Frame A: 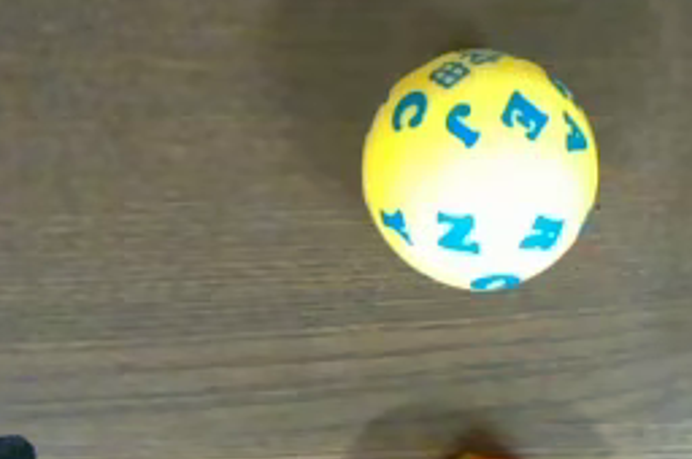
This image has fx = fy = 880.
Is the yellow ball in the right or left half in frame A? Right.
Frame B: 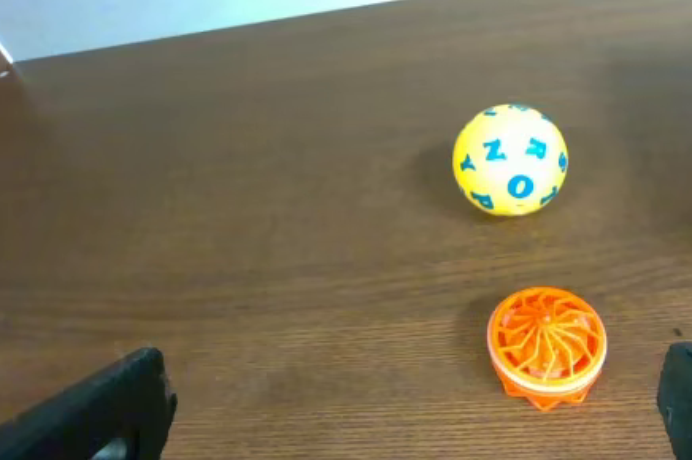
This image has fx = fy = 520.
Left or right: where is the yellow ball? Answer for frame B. Right.
